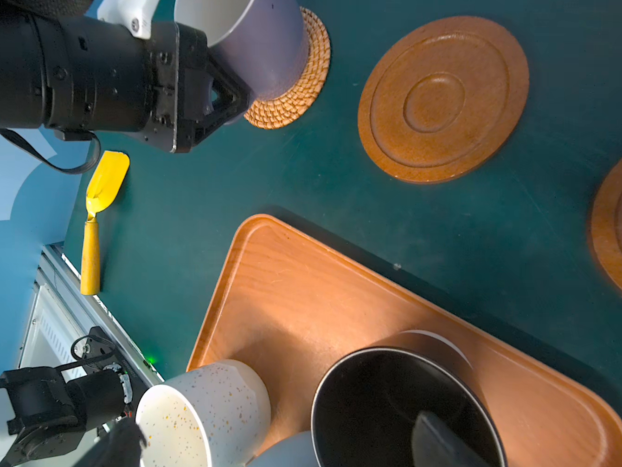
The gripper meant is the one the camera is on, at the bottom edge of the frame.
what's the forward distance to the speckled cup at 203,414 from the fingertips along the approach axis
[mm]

96 mm

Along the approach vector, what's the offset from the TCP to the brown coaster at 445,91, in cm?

18.8 cm

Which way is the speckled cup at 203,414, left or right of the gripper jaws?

left

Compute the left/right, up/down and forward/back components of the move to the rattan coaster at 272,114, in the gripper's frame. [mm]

right: 6 mm; up: 64 mm; forward: 272 mm

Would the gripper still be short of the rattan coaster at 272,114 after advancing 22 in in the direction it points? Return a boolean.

false

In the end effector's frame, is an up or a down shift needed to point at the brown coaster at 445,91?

up

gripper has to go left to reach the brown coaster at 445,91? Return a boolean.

false

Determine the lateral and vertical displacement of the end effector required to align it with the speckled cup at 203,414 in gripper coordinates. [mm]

left: 47 mm; down: 114 mm

